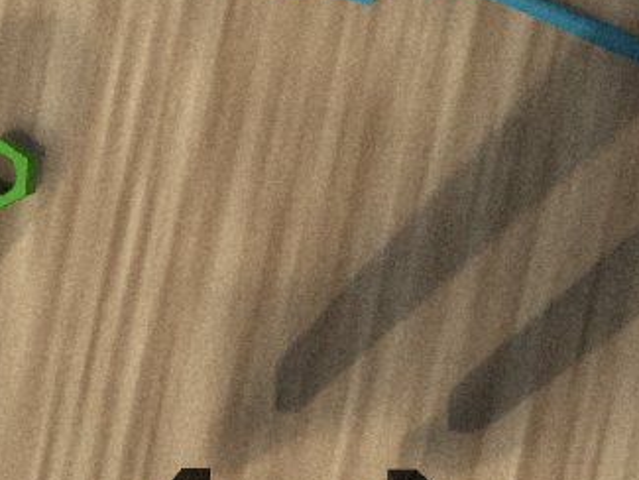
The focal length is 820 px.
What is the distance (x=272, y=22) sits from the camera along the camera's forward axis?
0.166m

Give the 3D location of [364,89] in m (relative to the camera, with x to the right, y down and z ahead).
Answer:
(0.009, -0.031, 0.168)

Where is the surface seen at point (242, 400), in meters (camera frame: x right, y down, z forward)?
(-0.016, 0.034, 0.177)

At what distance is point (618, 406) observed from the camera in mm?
178

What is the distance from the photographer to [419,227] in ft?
0.566

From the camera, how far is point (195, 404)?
17.7cm

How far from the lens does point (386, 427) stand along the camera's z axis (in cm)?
17.8

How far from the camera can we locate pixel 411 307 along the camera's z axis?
17.5 cm

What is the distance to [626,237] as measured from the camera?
0.174m

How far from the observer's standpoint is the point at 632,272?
0.175 m

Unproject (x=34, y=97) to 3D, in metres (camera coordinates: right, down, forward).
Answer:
(-0.060, -0.030, 0.167)

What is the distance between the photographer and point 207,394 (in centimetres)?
17.6
